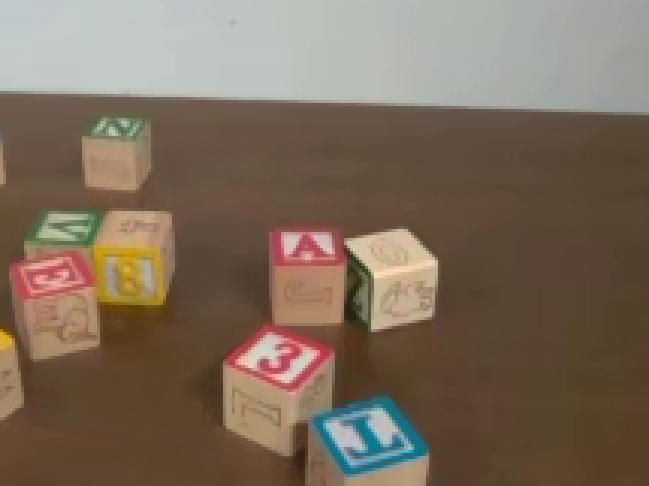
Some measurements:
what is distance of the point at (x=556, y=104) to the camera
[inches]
24.9 inches
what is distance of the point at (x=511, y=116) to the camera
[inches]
24.6 inches
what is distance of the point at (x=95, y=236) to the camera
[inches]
16.5 inches
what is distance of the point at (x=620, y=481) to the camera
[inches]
14.1 inches
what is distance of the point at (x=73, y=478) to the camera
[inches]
13.4 inches
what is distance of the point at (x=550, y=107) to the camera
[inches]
25.0 inches
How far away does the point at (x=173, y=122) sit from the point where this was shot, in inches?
23.5 inches
